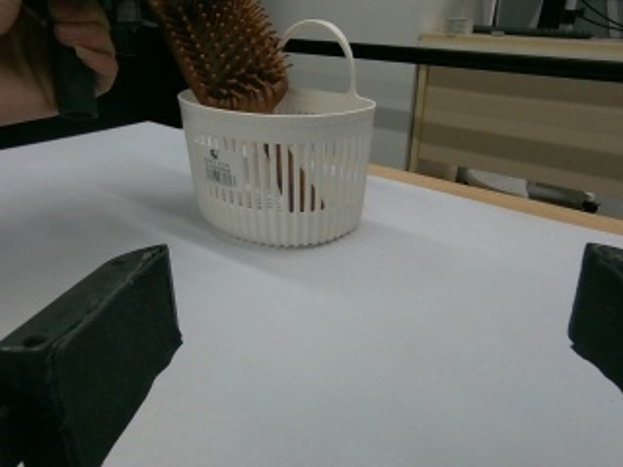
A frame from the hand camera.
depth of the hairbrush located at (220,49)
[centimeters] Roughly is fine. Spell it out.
thirty-three centimetres
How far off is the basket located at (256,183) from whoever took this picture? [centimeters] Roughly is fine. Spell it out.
twenty-nine centimetres
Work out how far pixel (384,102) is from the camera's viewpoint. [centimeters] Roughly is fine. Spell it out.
one hundred fifty-one centimetres
